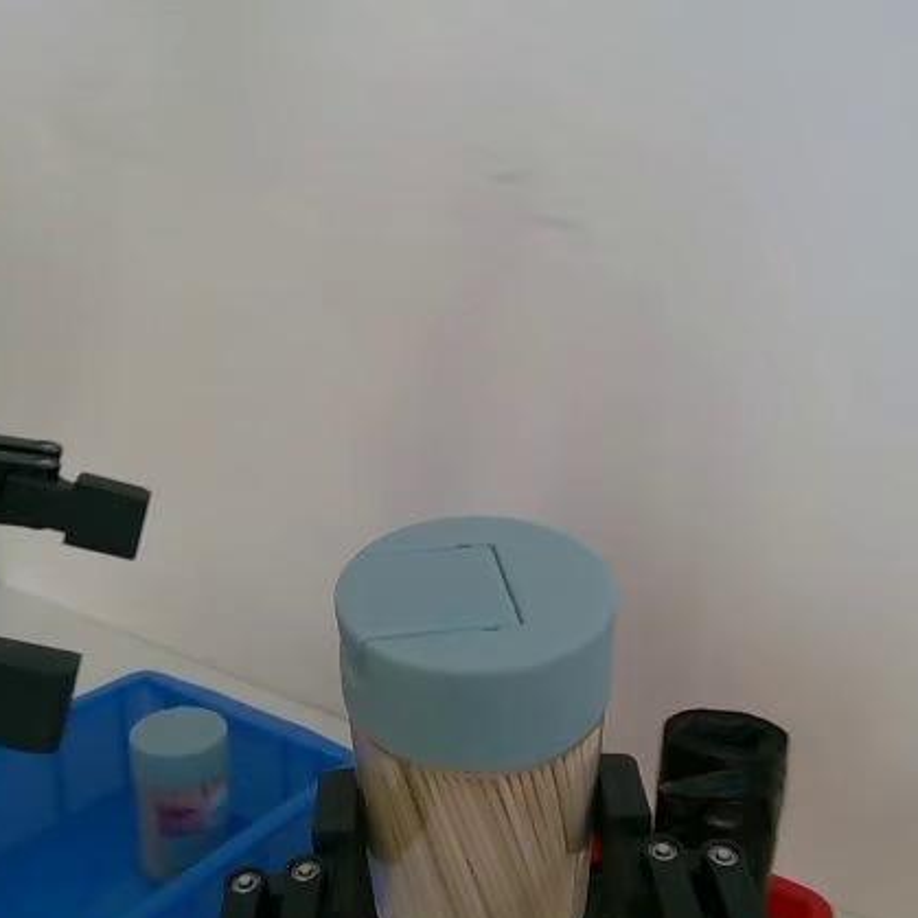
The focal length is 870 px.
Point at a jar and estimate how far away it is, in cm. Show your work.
Pixel: (474, 623)
Edges: (356, 747), (599, 747)
Span in pixels = 599 - 356 = 243 px
Actual span ~ 4.0 cm
Depth = focal length * actual span / span in pixels = 870 * 4.0 / 243 = 14.3 cm
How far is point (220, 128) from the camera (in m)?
0.564
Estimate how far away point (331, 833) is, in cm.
14.7
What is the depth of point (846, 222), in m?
0.394
